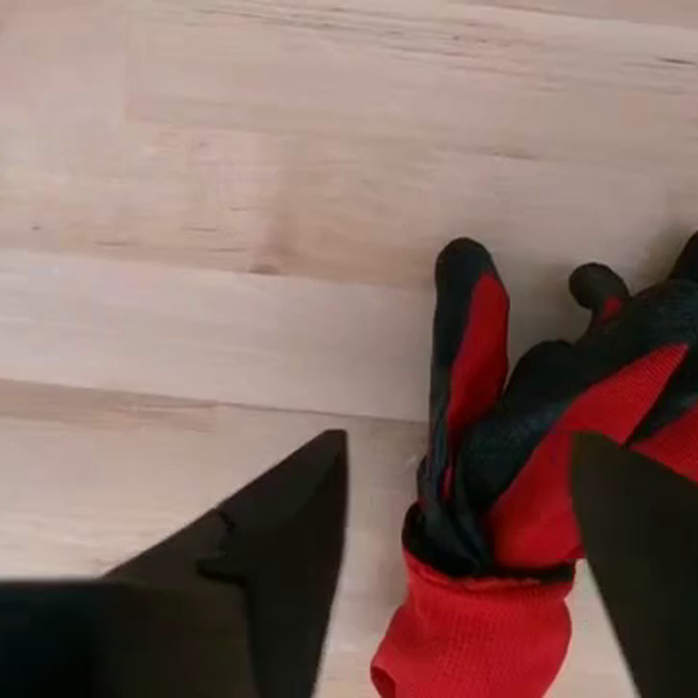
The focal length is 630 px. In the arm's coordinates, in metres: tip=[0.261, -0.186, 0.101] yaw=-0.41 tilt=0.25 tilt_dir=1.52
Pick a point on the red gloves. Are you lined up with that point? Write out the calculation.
Red gloves: pixel (547, 481)
Spot straight below the gripper: (464, 395)
Offset right in the image: about 0.021 m
Offset up in the image: about -0.019 m
Image right, in the arm's axes = (cos(yaw), sin(yaw)) = (cos(-0.41), sin(-0.41)) = (0.917, -0.399)
Image up, in the arm's axes = (-sin(yaw), cos(yaw)) = (0.399, 0.917)
Move = offset right * image right + offset up * image up = 0.021 * (0.917, -0.399) + (-0.019) * (0.399, 0.917) = (0.012, -0.026) m
Target = tip + move = (0.261, -0.186) + (0.012, -0.026) = (0.273, -0.212) m
Length of the move = sqrt(0.012^2 + (-0.026)^2) = 0.029 m
Lined up (within 0.02 m)? 0.029 >= 0.02, so no
